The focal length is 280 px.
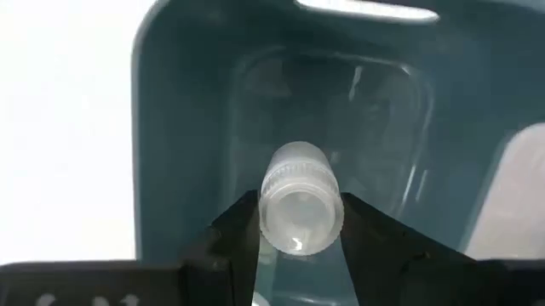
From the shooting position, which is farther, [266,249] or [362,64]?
[266,249]

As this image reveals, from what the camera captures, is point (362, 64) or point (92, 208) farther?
point (92, 208)

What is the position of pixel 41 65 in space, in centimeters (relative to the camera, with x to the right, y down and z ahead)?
(-15.1, -5.8, 17.6)

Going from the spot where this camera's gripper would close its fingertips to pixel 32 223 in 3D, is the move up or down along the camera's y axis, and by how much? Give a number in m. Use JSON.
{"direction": "down", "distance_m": 0.034}

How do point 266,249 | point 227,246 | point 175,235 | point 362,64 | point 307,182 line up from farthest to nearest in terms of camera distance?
point 266,249, point 362,64, point 175,235, point 307,182, point 227,246

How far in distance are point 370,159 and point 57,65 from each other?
8.25 inches

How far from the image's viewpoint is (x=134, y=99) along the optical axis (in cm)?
9.0

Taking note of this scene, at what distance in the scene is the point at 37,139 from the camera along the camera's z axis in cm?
19.3

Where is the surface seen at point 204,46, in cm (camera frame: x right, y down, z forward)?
(-3.0, -4.7, 11.8)

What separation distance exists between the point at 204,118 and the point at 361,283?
0.333ft

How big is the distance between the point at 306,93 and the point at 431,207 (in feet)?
0.337

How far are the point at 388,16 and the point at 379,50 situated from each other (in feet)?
0.059

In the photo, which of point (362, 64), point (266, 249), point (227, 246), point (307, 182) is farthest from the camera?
point (266, 249)

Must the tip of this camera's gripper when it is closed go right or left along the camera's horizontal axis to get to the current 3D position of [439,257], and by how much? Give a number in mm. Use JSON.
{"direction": "right", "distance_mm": 26}

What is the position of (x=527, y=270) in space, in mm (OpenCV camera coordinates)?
(32, 15, 35)

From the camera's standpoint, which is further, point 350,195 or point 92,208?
point 92,208

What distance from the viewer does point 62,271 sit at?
0.035 metres

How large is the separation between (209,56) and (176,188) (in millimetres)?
62

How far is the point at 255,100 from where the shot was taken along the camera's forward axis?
0.171 metres

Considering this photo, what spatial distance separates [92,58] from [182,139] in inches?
4.16

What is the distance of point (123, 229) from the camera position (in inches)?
8.26

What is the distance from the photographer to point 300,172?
0.344 feet

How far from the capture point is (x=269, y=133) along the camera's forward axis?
17.7 centimetres

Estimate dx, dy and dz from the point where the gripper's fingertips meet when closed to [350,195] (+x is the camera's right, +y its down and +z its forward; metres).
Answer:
(0.018, -0.004, -0.008)

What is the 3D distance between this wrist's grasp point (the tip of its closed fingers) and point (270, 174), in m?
0.017

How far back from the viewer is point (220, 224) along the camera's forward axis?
0.076m

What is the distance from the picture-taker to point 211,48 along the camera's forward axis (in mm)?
125
